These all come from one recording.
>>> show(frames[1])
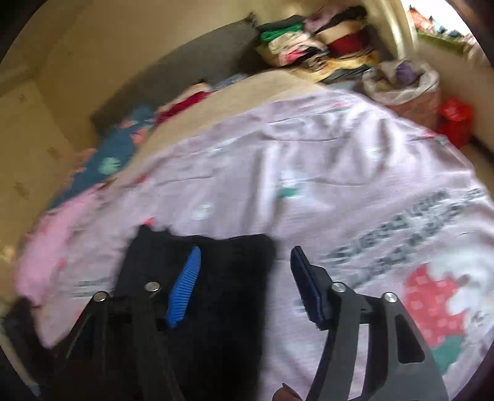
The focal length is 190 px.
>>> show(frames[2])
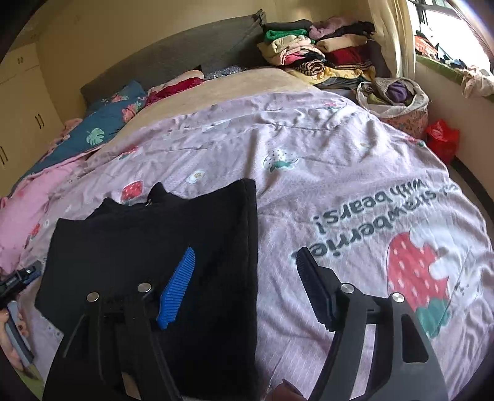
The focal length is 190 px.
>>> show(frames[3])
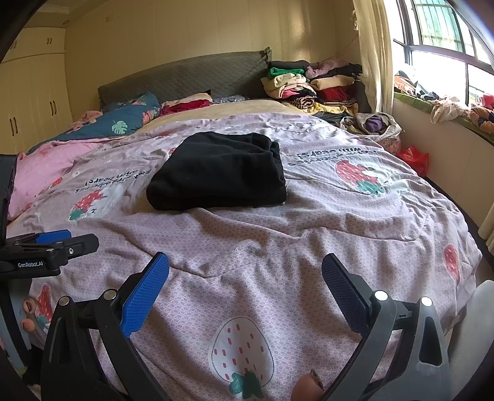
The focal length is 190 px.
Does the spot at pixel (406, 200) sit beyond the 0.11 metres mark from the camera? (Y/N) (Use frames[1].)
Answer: Y
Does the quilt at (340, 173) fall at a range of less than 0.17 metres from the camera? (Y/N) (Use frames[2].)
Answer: N
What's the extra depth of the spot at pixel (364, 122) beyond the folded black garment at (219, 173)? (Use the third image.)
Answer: The additional distance from the camera to the spot at pixel (364, 122), beyond the folded black garment at (219, 173), is 0.961 metres.
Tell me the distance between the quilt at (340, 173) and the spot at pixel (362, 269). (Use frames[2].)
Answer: The direct distance between the quilt at (340, 173) and the spot at pixel (362, 269) works out to 0.136 metres.
